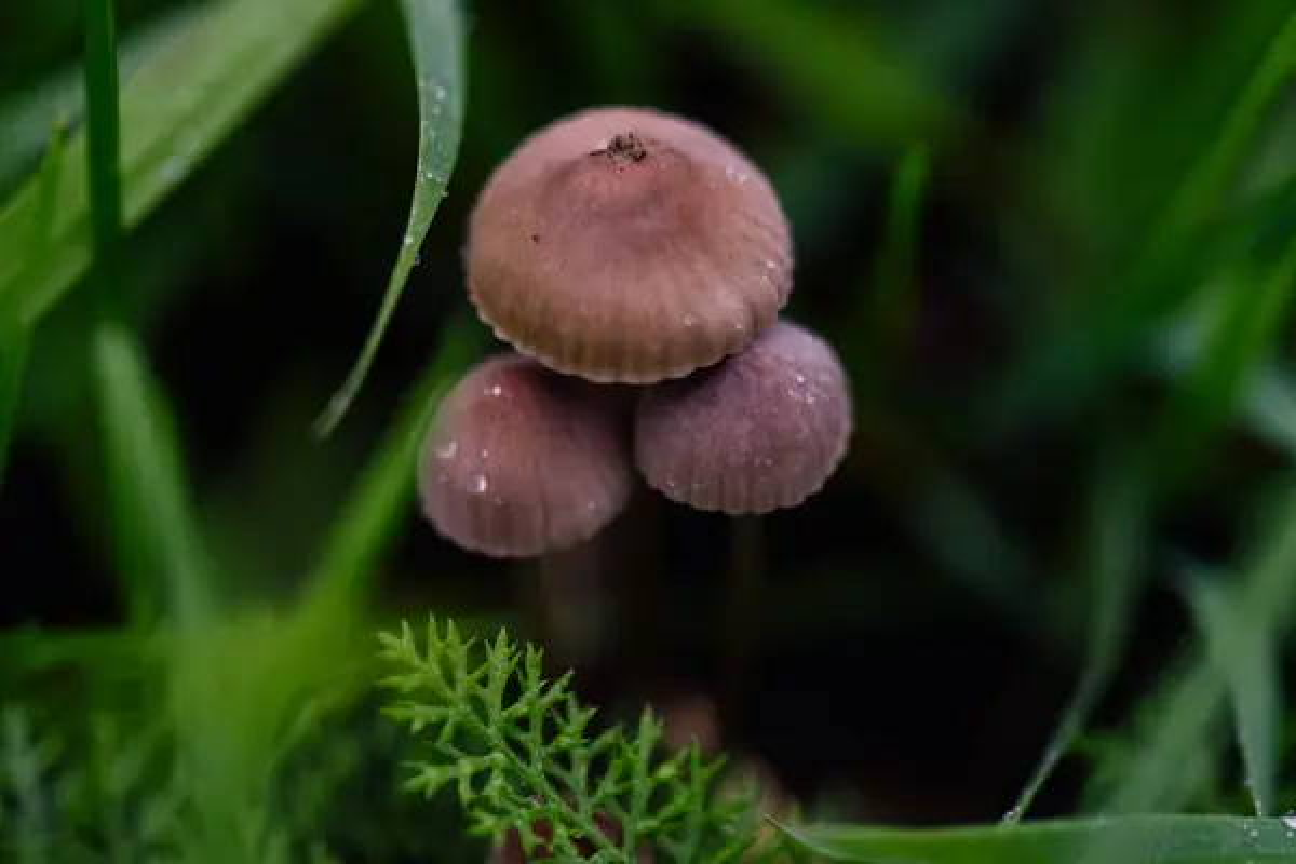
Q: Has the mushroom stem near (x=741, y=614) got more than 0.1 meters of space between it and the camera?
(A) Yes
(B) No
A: A
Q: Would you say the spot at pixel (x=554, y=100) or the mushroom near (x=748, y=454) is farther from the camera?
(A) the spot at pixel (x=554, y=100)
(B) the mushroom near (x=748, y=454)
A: A
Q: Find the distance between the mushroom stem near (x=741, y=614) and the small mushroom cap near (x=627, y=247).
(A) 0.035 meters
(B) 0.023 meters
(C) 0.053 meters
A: A
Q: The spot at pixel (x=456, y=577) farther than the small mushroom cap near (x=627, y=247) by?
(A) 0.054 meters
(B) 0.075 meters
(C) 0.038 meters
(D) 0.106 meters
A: C
